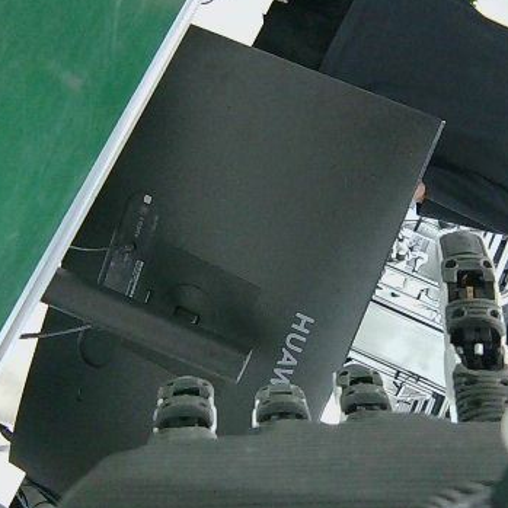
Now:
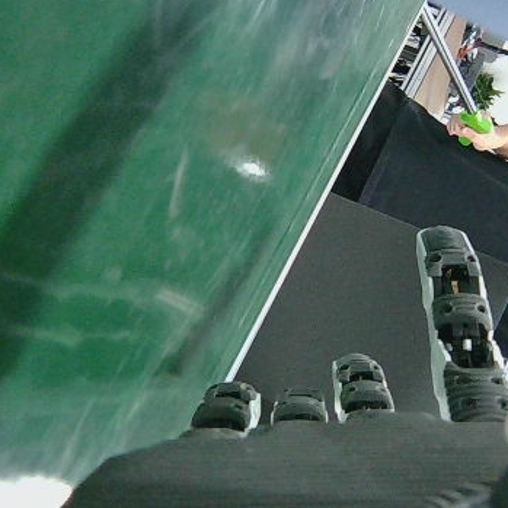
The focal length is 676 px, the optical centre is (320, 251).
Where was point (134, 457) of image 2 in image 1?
on the gripper
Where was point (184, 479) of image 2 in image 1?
on the gripper
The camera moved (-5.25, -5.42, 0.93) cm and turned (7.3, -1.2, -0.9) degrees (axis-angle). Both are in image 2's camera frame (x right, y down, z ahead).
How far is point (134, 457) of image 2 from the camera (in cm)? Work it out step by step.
In image 1: it moves with the camera, so can't triangulate
Depth by eye: about 9.5 cm
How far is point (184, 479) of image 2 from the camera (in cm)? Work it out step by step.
In image 1: it moves with the camera, so can't triangulate
Depth by eye: about 8.8 cm
